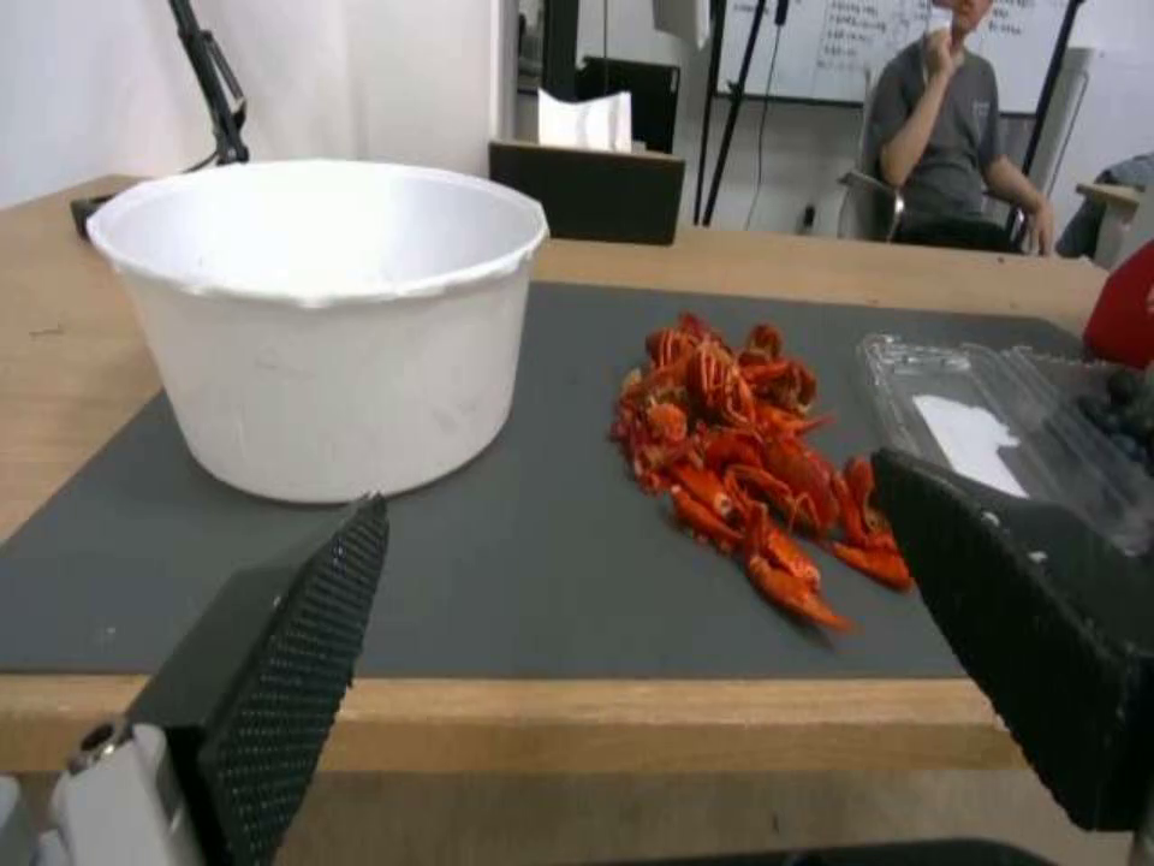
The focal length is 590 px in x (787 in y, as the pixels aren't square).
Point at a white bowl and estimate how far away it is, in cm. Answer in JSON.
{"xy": [331, 308], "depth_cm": 23.3}
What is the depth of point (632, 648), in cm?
23.7
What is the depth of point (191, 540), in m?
0.261
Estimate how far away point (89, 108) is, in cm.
69.6
